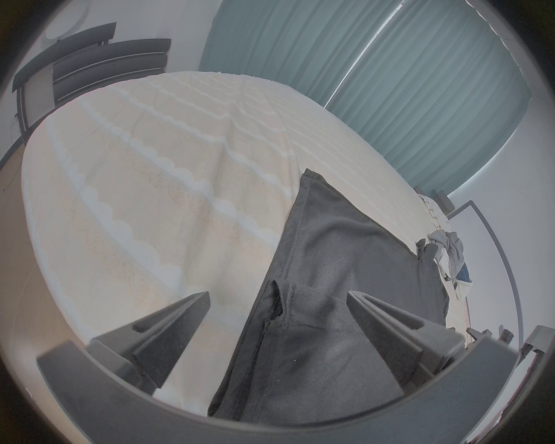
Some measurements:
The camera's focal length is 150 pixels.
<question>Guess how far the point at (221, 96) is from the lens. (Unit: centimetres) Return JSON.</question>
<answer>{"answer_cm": 28.4}</answer>
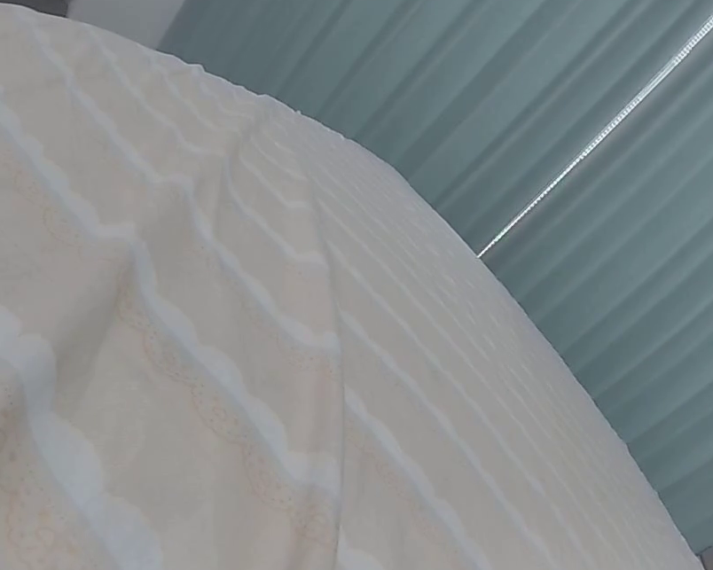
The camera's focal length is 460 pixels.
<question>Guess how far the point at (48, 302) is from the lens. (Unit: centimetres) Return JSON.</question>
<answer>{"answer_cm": 13.4}</answer>
